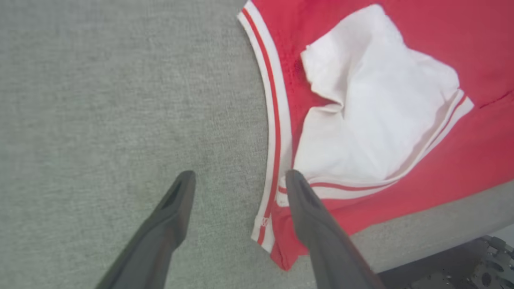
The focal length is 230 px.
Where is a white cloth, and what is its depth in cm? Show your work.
Position in the image: (391, 88)
Opposite edges: (300, 55), (420, 158)
Span in the image = √((420 − 300)² + (158 − 55)²) = 158 px
Physical span ≈ 10.3 cm
Depth = focal length × physical span ÷ span in the image = 230 × 10.3 ÷ 158 = 15.0 cm
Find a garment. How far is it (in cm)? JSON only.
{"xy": [482, 35], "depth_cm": 19.2}
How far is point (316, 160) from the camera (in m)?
0.132
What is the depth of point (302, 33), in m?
0.154
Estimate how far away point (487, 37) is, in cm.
19.2
